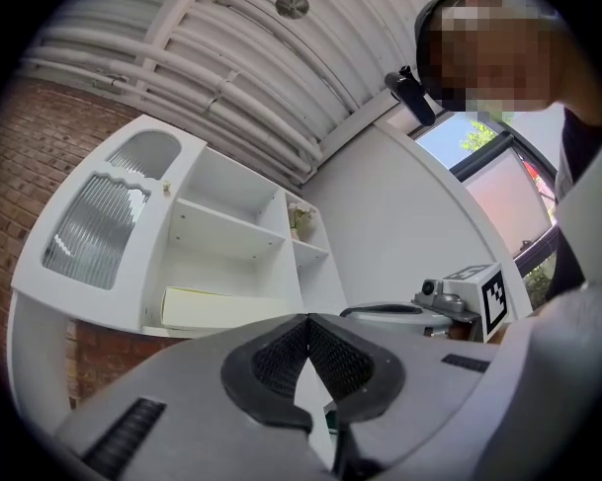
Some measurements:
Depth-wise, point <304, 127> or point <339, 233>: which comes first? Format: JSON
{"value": "point <339, 233>"}

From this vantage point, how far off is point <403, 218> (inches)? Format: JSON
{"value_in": 32.9}

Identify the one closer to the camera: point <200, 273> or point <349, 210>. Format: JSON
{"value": "point <200, 273>"}

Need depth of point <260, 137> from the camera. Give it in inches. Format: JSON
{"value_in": 39.8}

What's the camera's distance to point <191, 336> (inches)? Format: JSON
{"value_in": 9.0}

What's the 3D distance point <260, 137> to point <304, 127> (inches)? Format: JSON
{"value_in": 25.2}

